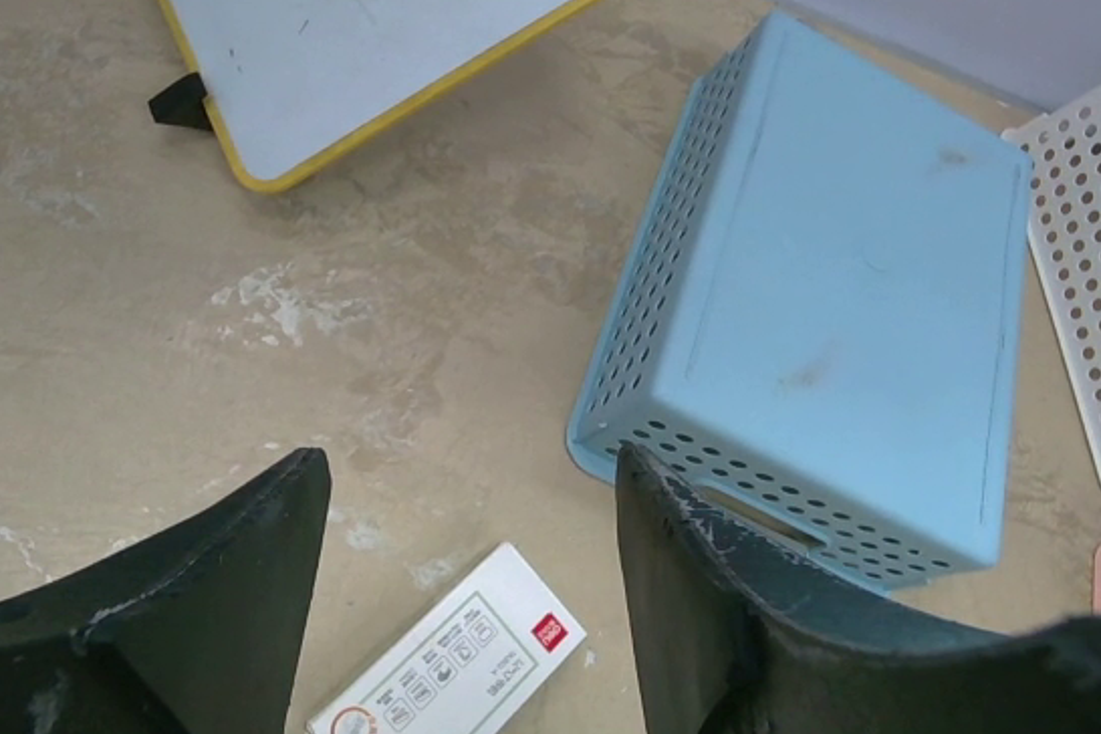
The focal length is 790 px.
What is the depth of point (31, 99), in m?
0.394
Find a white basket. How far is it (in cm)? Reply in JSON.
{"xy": [1089, 148], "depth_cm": 53.9}
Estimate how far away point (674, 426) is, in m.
0.354
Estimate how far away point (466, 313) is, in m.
0.422
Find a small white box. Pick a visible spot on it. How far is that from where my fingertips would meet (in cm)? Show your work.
Where the fingertips would meet: pixel (470, 463), depth: about 14.8 cm
Small white box: pixel (426, 708), depth: about 31.7 cm
Ahead = object depth - fingertip depth = 31.7 - 14.8 = 16.9 cm
Right of the fingertips: about -2.8 cm
Down from the fingertips: about 12.8 cm
Straight-line distance = sqrt(ahead^2 + right^2 + down^2) = sqrt(16.9^2 + (-2.8)^2 + 12.8^2) = 21.4 cm
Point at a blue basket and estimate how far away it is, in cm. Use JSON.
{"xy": [811, 339], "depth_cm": 37.6}
